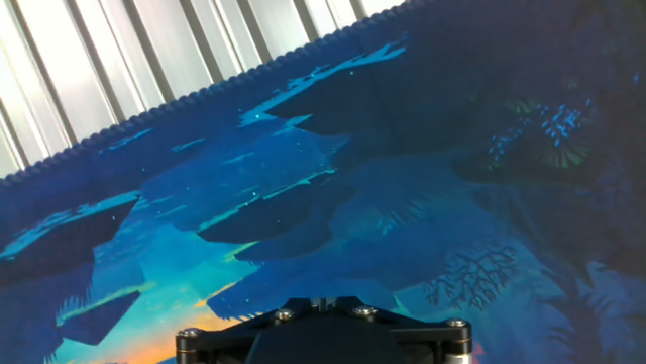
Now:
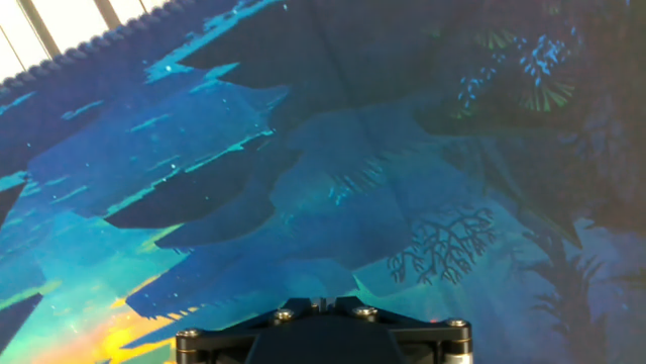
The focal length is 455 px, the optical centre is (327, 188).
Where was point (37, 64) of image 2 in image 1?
[157, 107]
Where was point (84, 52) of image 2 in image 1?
[193, 99]
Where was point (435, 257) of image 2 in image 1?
[465, 286]
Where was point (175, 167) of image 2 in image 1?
[255, 194]
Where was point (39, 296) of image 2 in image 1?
[138, 293]
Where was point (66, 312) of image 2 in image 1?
[157, 309]
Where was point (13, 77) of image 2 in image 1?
[137, 115]
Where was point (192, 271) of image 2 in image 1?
[261, 281]
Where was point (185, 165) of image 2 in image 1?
[263, 193]
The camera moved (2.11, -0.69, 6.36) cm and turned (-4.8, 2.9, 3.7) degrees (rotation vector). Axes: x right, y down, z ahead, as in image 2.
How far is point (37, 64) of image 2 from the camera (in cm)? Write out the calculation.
Match in image 1: (157, 107)
Lens distortion: small
Without the rotation = (157, 107) rotated by (4.8, -2.9, -3.7) degrees = (121, 77)
Disparity in x = 121 − 37 = 84 px
Pixels from centre = 121 − 327 = -206 px
Depth = (focal length × move right − pixels from centre × move ahead) / disparity = (455 × 2.11 − (-206) × 6.36) / 84 = (960.05 − (-1310.16)) / 84 = 2270.21 / 84 = 27.0 cm
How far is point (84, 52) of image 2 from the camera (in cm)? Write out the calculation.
Match in image 1: (193, 99)
Lens distortion: small
Without the rotation = (193, 99) rotated by (4.8, -2.9, -3.7) degrees = (158, 67)
Disparity in x = 158 − 84 = 74 px
Pixels from centre = 158 − 327 = -169 px
Depth = (focal length × move right − pixels from centre × move ahead) / disparity = (455 × 2.11 − (-169) × 6.36) / 74 = (960.05 − (-1074.84)) / 74 = 2034.89 / 74 = 27.5 cm
